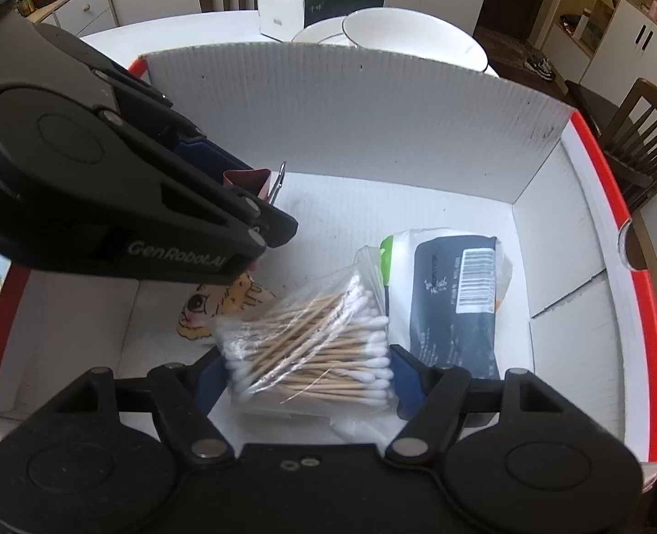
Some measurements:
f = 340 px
Question: Where along the depth axis is the surface at 320,118, counting from the camera?
Answer: roughly 0.202 meters

Question: Of the surface at 464,207 and the surface at 373,368, which lies nearer to the camera?
Answer: the surface at 373,368

Question: Depth to the surface at 273,219, please.
Answer: roughly 0.145 meters

Question: Estimate the camera's range to the surface at 374,358.
Answer: roughly 0.128 meters

Question: For this image, determine the depth of the surface at 323,331.
Answer: roughly 0.128 meters

Question: The surface at 323,331 from the surface at 373,368, distance?
Answer: roughly 0.024 meters

